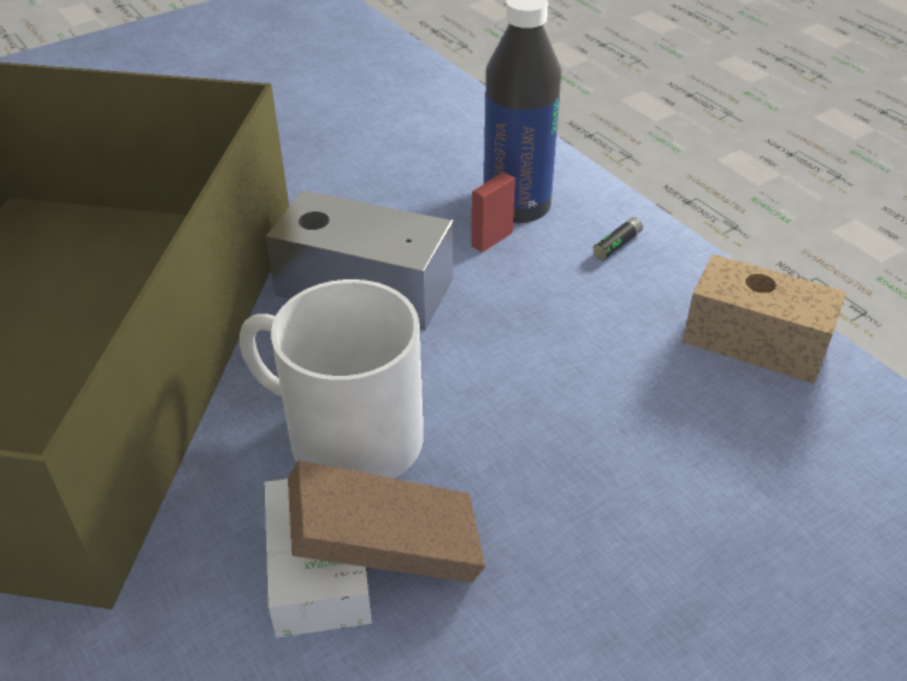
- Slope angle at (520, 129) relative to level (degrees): 90°
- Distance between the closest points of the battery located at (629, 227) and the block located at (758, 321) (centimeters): 8.1 cm
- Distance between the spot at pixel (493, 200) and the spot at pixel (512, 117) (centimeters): 6.5 cm
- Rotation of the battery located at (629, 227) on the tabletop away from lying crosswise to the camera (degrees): 47°
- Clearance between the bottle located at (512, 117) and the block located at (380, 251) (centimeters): 8.6 cm
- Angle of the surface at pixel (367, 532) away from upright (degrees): 62°
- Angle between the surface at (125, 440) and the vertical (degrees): 0°
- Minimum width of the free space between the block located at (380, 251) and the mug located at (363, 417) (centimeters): 6.8 cm
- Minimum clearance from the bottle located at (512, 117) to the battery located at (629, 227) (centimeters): 6.2 cm
